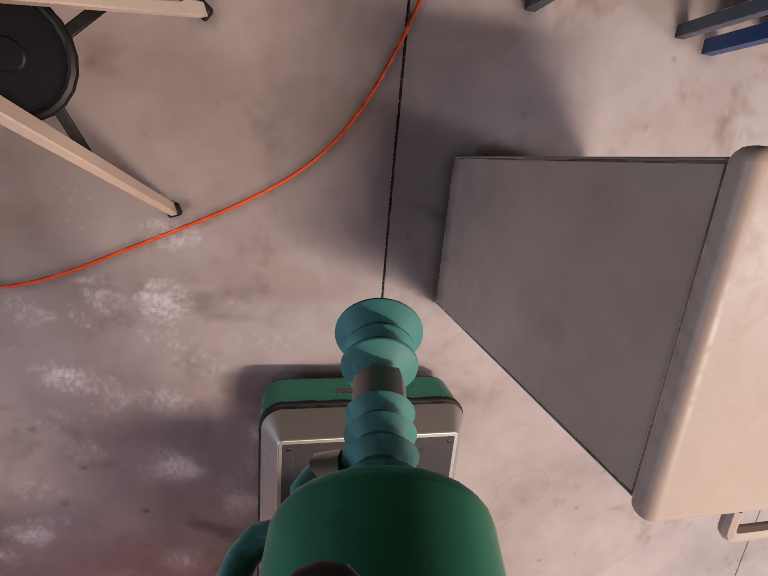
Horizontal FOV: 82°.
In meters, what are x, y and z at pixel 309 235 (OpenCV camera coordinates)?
(-0.179, -0.126, 1.058)

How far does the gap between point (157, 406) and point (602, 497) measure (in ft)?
4.774

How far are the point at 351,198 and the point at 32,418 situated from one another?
92.1 cm

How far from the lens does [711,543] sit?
1.722 meters

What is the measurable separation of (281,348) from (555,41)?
100.5 cm

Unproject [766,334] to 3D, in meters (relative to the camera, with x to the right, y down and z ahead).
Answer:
(0.377, 0.046, 0.432)

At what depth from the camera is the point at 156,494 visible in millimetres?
1166

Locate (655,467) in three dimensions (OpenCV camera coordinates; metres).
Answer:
(0.288, 0.191, 0.466)

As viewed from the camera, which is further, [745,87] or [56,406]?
[745,87]

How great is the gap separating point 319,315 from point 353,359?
3.359 ft

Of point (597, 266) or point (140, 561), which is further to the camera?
point (140, 561)

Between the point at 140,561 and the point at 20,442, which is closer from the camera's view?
the point at 20,442

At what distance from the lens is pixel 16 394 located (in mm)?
1020

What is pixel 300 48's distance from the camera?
94.1 cm

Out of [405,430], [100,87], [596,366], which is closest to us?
[405,430]

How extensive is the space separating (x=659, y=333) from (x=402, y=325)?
466mm

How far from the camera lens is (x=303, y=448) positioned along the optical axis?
933 mm

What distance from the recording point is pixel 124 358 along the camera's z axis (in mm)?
1049

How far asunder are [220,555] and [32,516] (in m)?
0.485

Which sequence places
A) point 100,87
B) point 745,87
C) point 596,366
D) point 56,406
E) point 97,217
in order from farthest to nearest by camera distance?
point 745,87 → point 56,406 → point 97,217 → point 100,87 → point 596,366

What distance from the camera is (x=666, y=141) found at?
1.186 m

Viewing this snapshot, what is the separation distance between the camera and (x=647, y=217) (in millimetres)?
496

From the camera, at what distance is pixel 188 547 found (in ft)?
4.045
